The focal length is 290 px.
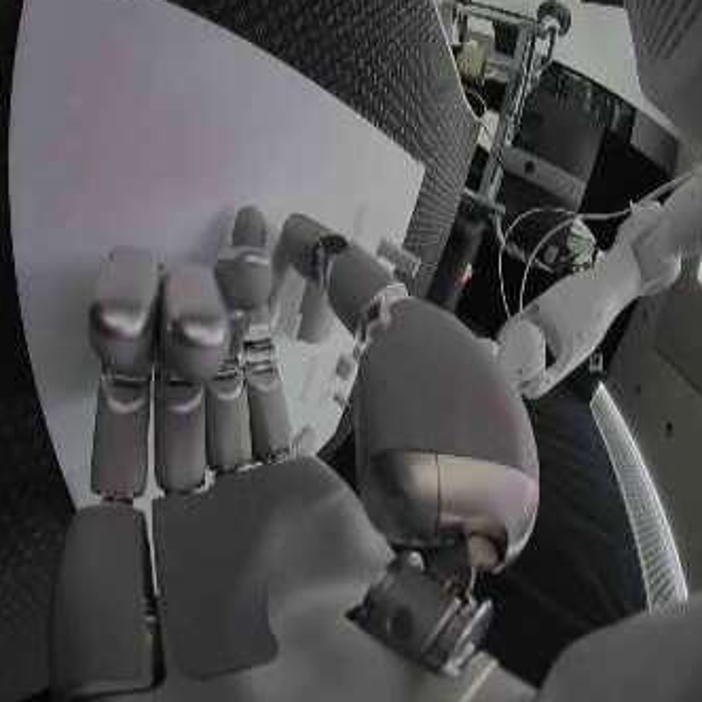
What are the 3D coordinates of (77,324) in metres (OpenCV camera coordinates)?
(-0.103, -0.004, 0.074)

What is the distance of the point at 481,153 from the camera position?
1651 mm

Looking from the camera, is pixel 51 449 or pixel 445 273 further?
pixel 445 273

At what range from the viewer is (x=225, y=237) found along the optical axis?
12.1 centimetres

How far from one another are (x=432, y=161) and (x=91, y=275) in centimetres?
40.2

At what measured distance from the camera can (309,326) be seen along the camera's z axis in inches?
7.24

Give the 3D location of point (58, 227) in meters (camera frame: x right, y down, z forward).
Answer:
(-0.094, -0.029, 0.055)

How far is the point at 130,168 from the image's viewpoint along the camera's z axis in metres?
0.069

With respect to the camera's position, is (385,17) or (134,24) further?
(385,17)

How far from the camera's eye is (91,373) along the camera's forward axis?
88 mm

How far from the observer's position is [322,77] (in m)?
0.129

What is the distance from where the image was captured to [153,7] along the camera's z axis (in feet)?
0.155

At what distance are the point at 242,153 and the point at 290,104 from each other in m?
0.035

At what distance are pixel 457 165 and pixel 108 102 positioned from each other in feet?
1.923

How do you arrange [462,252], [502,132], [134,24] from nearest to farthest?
1. [134,24]
2. [502,132]
3. [462,252]

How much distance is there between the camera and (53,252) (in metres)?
0.057

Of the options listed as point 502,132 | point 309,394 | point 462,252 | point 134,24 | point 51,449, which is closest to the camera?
point 134,24

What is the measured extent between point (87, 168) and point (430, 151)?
1.232 feet

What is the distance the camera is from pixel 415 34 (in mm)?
188

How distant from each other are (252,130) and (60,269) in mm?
94

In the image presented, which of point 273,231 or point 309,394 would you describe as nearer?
point 273,231

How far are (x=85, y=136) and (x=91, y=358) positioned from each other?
7.3cm

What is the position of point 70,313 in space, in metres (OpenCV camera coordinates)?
(-0.102, -0.007, 0.071)
